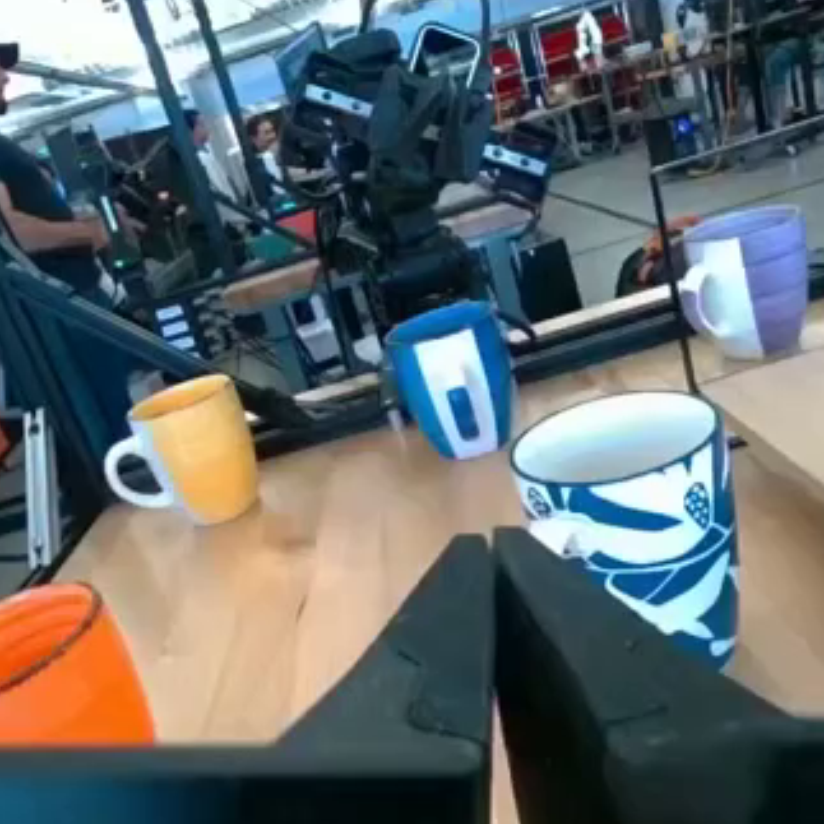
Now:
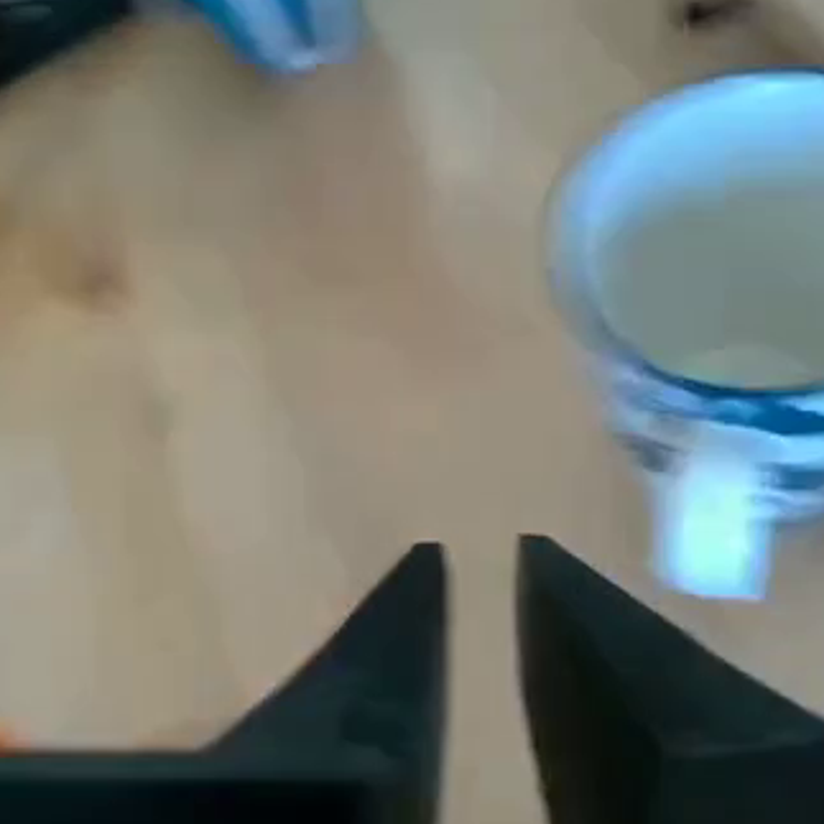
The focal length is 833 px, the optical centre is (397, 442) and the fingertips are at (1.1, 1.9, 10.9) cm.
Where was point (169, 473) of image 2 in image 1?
[294, 631]
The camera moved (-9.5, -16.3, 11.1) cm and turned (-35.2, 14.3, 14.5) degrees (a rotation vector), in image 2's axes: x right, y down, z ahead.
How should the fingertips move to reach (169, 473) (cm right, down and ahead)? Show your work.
Same point in image 1: (294, 631)
Lens distortion: small
With the camera's turn undone = (294, 631) rotated by (35.2, -14.3, -14.5) degrees = (44, 150)
Parallax in y = 150 − 473 = -323 px
Pixels from centre = 150 − 442 = -292 px
Depth = (focal length × move down − pixels from centre × move ahead) / parallax = (833 × (-16.3) − (-292) × 11.1) / (-323) = (-13577.9 − (-3241.2)) / (-323) = -10336.7 / (-323) = 32.0 cm
Right of the camera = (x − centre x) × depth / focal length = (169 − 397) × 32.0 / 833 = -8.8 cm
Down from the camera = (y − centre y) × depth / focal length = (473 − 442) × 32.0 / 833 = 1.2 cm
From the fingertips = (right, down, depth) − fingertips = (-8.8, 1.2, 32.0) − (1.1, 1.9, 10.9) = (-9.9, -0.7, 21.1) cm
Between the fingers? no
